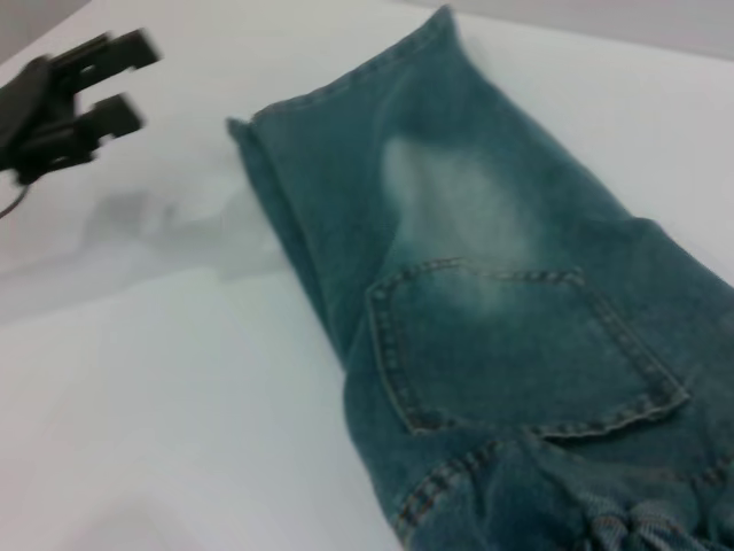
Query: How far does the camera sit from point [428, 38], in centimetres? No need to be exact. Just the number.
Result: 54
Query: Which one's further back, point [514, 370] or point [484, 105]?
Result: point [484, 105]
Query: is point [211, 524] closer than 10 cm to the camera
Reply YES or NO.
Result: NO
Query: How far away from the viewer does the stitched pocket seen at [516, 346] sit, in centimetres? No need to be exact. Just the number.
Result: 35
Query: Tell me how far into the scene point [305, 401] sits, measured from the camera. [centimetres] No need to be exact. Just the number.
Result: 37
